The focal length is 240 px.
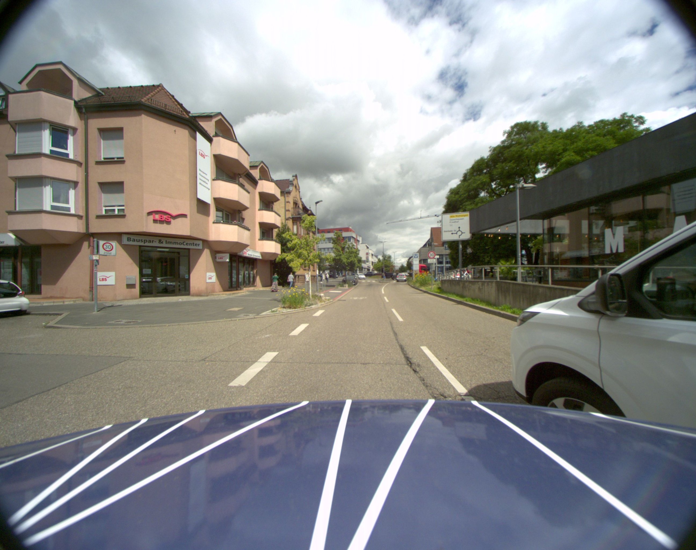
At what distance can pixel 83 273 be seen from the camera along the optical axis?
12.8 metres

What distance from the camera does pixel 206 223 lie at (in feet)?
50.0

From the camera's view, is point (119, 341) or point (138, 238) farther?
point (138, 238)

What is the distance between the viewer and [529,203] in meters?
10.8

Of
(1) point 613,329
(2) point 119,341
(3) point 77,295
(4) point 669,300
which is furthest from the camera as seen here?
(3) point 77,295

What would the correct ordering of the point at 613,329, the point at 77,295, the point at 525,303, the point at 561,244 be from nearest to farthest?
the point at 613,329 → the point at 525,303 → the point at 77,295 → the point at 561,244

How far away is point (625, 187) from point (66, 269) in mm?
23973

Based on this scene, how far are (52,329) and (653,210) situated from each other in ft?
72.3

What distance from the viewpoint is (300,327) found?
8.15m

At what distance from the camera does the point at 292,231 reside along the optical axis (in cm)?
2964

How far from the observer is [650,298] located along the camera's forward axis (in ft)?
4.67

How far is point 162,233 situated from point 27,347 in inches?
317

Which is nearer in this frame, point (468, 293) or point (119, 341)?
point (119, 341)

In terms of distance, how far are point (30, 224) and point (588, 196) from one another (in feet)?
77.7

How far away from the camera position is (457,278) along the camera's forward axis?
1779 centimetres

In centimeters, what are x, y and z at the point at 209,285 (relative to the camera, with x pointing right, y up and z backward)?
(-901, -49, -1570)

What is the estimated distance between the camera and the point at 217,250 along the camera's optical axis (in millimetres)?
16176

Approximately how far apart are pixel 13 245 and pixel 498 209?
24850 mm

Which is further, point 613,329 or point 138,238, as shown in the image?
point 138,238

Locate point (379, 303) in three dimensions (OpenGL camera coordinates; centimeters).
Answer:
(166, -144, -1368)

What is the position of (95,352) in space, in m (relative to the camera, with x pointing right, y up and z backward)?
(-5.83, -1.72, -5.61)

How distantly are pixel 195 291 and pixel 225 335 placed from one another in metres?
9.91

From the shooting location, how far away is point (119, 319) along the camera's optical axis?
9.14 metres
